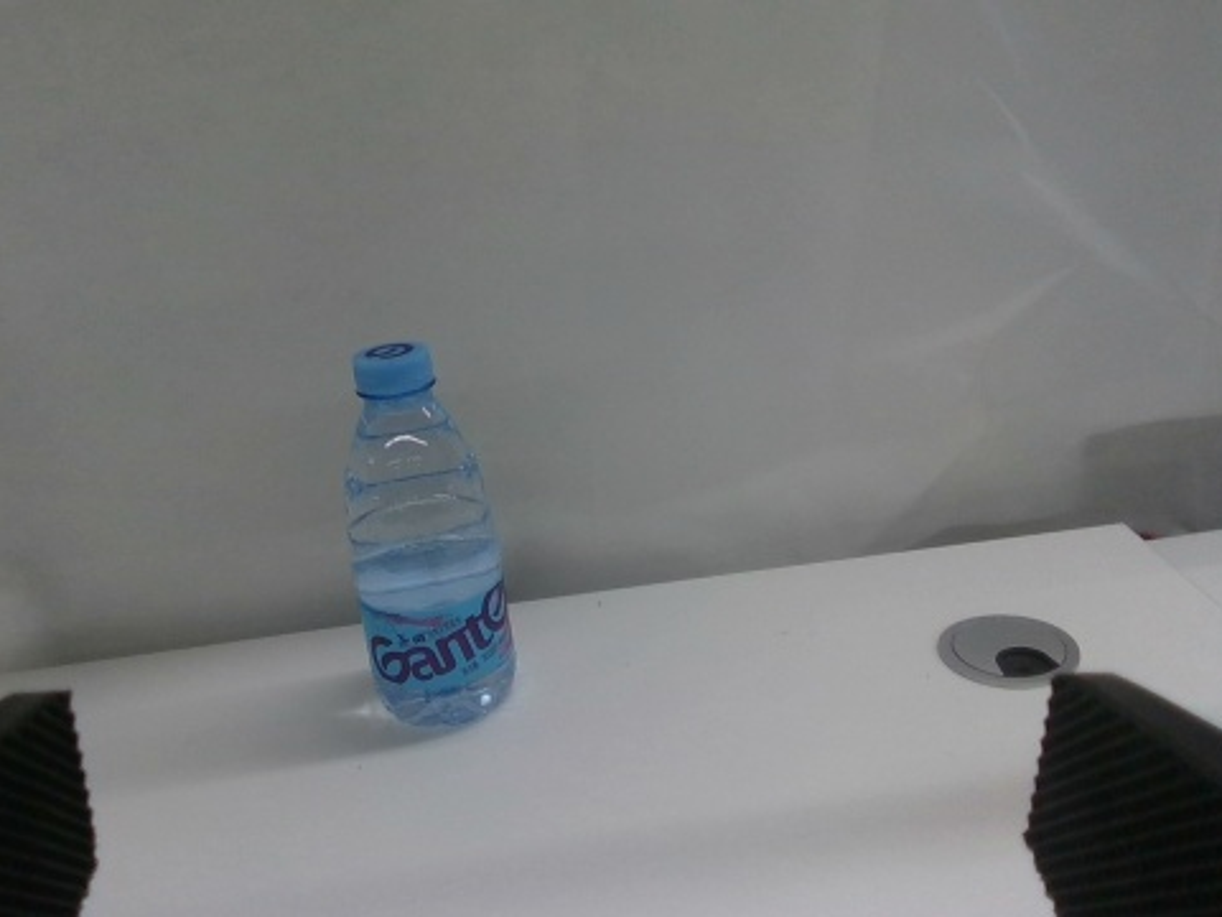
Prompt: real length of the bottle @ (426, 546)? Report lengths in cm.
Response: about 16.6 centimetres

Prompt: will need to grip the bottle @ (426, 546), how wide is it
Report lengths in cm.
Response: about 6.2 centimetres

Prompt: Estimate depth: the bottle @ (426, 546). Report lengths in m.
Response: about 0.482 metres

